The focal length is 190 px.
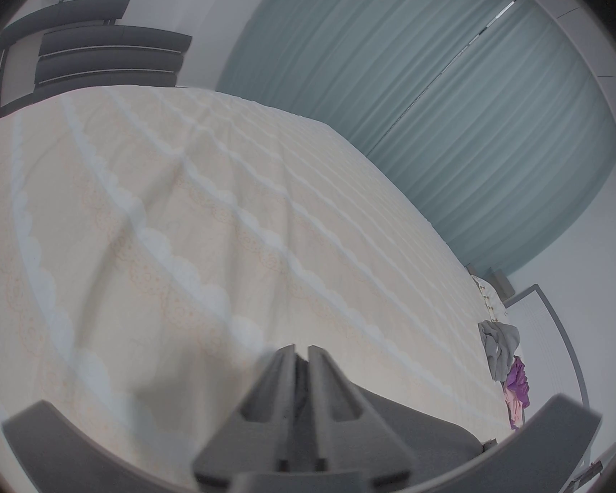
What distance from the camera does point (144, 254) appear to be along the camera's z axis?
91mm

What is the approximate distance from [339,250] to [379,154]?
1376 millimetres

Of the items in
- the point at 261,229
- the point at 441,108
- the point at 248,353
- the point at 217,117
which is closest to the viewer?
the point at 248,353

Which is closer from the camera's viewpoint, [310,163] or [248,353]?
[248,353]

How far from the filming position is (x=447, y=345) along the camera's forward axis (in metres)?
0.255

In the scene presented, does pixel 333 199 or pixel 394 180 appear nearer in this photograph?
pixel 333 199

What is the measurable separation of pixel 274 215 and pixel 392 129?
1.434m

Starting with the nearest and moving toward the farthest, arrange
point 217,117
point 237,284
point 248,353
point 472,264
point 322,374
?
point 322,374 → point 248,353 → point 237,284 → point 217,117 → point 472,264

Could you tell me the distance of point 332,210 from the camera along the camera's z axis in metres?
0.275

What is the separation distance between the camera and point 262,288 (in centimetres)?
13.0

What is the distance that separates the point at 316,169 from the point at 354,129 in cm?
122.3

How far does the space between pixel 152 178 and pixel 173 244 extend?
72 mm

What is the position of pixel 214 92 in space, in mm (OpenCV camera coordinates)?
(-229, -386, 355)

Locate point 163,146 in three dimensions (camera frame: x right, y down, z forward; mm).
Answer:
(-150, -107, 151)

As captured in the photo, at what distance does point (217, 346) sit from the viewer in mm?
89

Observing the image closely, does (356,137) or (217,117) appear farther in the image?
(356,137)

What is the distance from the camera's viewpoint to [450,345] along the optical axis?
0.862 ft

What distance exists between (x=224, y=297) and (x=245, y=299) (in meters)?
0.015

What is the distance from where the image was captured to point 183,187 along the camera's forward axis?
13.9 cm

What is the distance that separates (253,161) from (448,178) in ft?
4.973

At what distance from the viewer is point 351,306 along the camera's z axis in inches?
6.88

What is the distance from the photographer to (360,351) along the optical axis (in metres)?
0.147

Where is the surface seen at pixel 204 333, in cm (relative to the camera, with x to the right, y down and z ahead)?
(-5.8, 4.8, 8.9)
